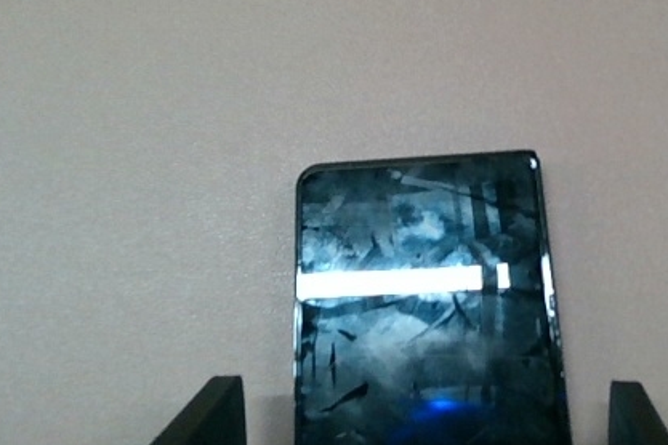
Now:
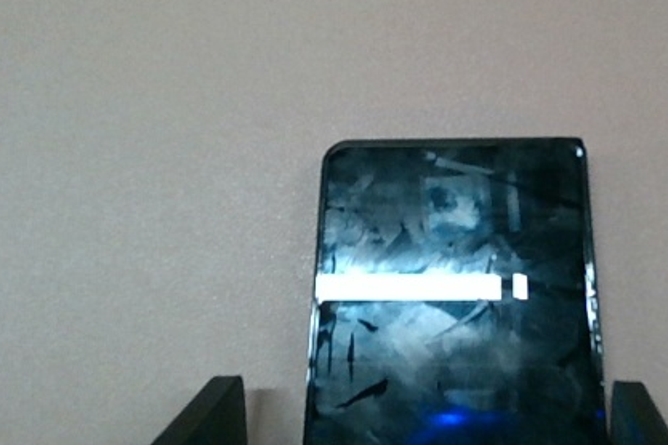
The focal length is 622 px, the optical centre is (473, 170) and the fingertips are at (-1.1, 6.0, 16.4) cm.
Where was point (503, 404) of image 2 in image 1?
[474, 398]
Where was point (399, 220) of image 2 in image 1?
[370, 235]
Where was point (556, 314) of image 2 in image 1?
[518, 314]
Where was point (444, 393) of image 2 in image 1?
[419, 392]
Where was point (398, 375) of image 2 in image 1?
[376, 378]
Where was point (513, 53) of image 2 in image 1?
[464, 72]
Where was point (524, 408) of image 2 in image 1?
[493, 401]
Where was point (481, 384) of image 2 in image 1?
[453, 382]
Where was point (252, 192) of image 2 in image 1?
[224, 216]
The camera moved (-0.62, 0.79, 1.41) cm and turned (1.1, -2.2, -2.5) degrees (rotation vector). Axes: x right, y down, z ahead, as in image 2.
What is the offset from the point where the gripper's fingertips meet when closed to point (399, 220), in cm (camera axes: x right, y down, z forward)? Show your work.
In image 1: (370, 235)
Lens distortion: small
With the camera's turn undone = (370, 235) rotated by (-1.1, 2.2, 2.5) degrees = (391, 243)
Shift in y = 243 − 220 = 23 px
Pixels from centre = 243 − 170 = 73 px
Depth = (focal length × move down − pixels from centre × move ahead) / shift = (622 × 0.79 − 73 × 1.41) / 23 = (491.38 − 102.93) / 23 = 388.45 / 23 = 16.9 cm
Right of the camera = (x − centre x) × depth / focal length = (399 − 473) × 16.9 / 622 = -2.0 cm
Down from the camera = (y − centre y) × depth / focal length = (220 − 170) × 16.9 / 622 = 1.4 cm
Offset = (right, down, depth) − fingertips = (-2.0, 1.4, 16.9) − (-1.1, 6.0, 16.4) = (-0.9, -4.6, 0.5) cm
If I closed now, would that point be between the fingertips? no
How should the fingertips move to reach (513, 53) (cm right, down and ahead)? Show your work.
In image 1: (464, 72)
Lens distortion: small
With the camera's turn undone = (464, 72) rotated by (-1.1, 2.2, 2.5) degrees = (492, 84)
Shift in y = 84 − 53 = 31 px
Pixels from centre = 84 − 170 = -86 px
Depth = (focal length × move down − pixels from centre × move ahead) / shift = (622 × 0.79 − (-86) × 1.41) / 31 = (491.38 − (-121.26)) / 31 = 612.64 / 31 = 19.8 cm
Right of the camera = (x − centre x) × depth / focal length = (513 − 473) × 19.8 / 622 = 1.3 cm
Down from the camera = (y − centre y) × depth / focal length = (53 − 170) × 19.8 / 622 = -3.7 cm
Offset = (right, down, depth) − fingertips = (1.3, -3.7, 19.8) − (-1.1, 6.0, 16.4) = (2.4, -9.7, 3.4) cm
If I closed now, would that point be between the fingertips? no
